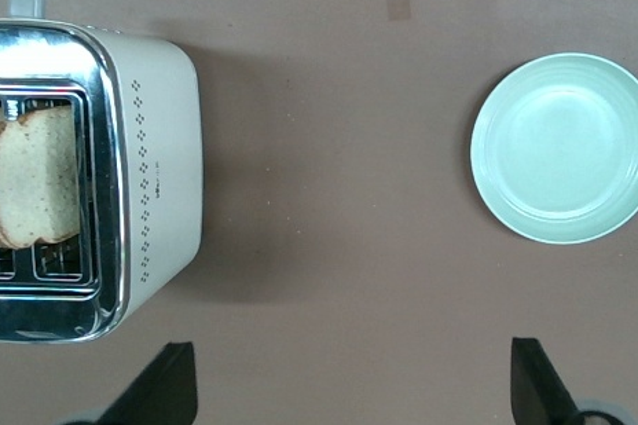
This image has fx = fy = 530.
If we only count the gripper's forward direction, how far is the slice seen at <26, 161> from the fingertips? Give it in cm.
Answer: Looks like 22 cm.
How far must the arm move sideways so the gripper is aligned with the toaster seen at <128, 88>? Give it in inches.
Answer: Probably 8 in to the left.
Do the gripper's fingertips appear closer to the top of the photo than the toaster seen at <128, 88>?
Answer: No.
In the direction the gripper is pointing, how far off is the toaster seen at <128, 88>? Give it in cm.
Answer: Roughly 25 cm ahead of the tips.
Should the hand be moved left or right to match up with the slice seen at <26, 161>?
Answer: Left.
